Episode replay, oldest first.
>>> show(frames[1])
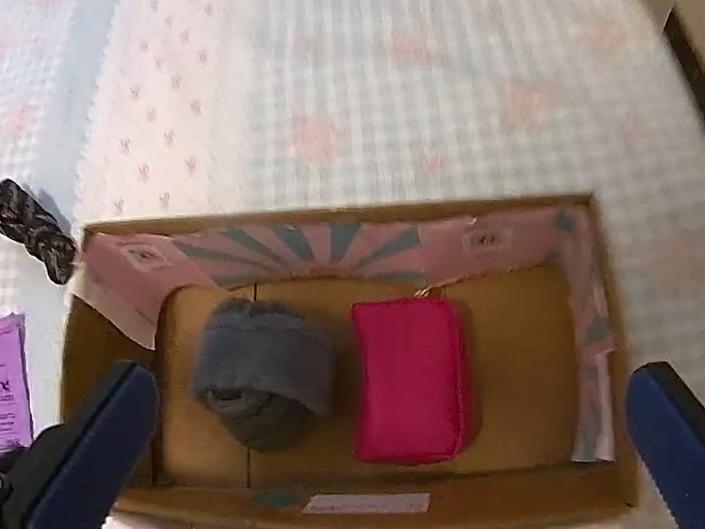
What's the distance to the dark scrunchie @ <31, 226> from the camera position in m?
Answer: 0.411 m.
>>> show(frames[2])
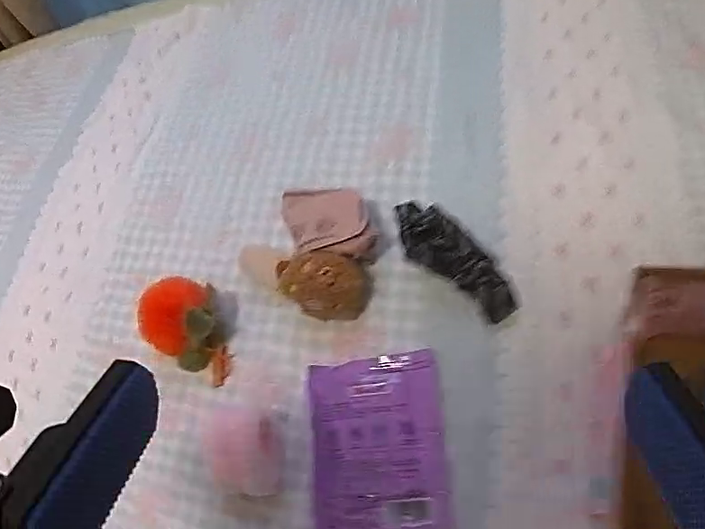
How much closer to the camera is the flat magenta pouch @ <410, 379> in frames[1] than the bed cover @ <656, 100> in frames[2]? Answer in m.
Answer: 0.197 m.
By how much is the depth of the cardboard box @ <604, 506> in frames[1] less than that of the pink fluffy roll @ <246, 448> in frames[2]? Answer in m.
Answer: 0.173 m.
